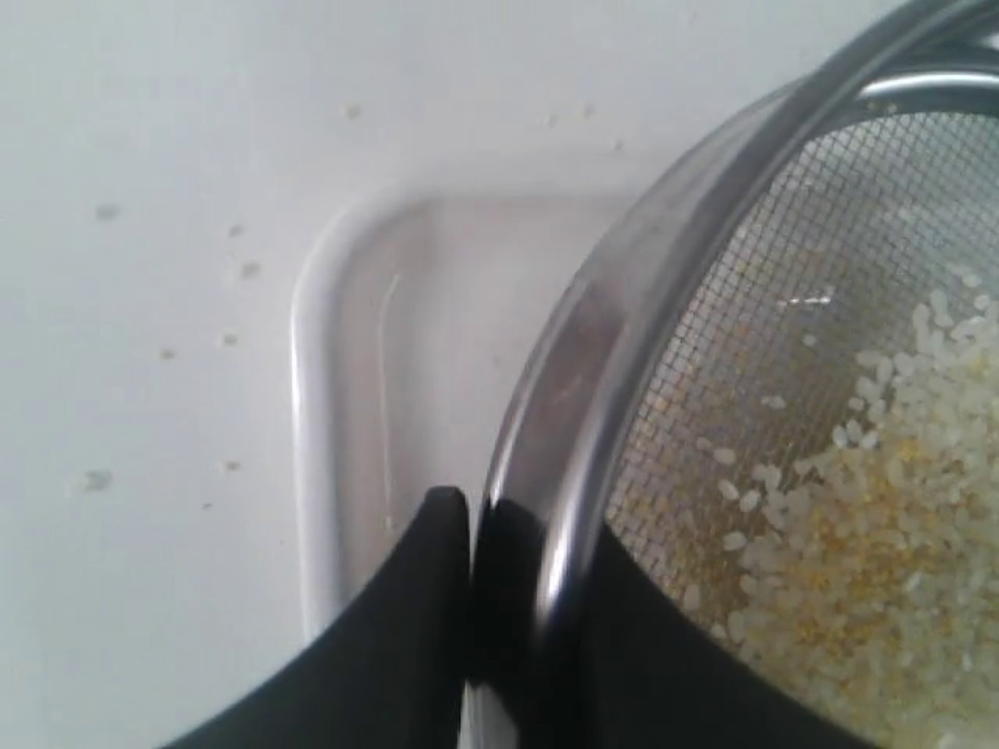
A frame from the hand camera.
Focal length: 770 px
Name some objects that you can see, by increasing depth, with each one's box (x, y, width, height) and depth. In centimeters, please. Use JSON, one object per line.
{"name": "white rice grain", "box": [727, 612, 18, 31], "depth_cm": 14.0}
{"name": "white rice grain", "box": [723, 531, 25, 20], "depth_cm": 14.1}
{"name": "white rice grain", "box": [855, 350, 28, 18], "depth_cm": 14.5}
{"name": "white plastic tray", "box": [292, 156, 371, 476], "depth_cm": 16.3}

